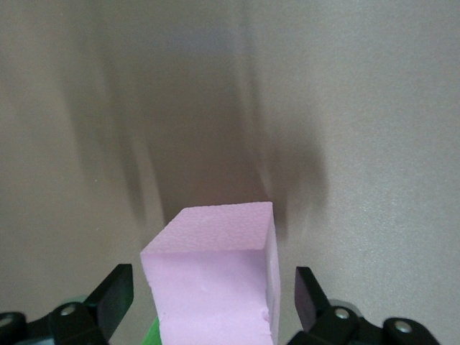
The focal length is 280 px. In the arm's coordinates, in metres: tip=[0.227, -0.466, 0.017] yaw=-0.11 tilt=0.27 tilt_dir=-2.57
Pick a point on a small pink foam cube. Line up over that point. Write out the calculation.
Small pink foam cube: at (216, 281)
Where the gripper would land: (214, 280)
Gap right in the image ≈ 0.012 m
Gap up in the image ≈ 0.026 m
Image right, in the arm's axes = (cos(yaw), sin(yaw)) = (cos(-0.11), sin(-0.11)) = (0.994, -0.110)
Image up, in the arm's axes = (-sin(yaw), cos(yaw)) = (0.110, 0.994)
Move = gap right · image right + gap up · image up = 0.012 · (0.994, -0.110) + 0.026 · (0.110, 0.994) = (0.015, 0.025) m
Target = tip + move = (0.227, -0.466) + (0.015, 0.025) = (0.242, -0.441) m
Length of the move = √(0.015² + 0.025²) = 0.029 m
Lined up to begin with (within 0.02 m)? 0.029 ≥ 0.02, so no
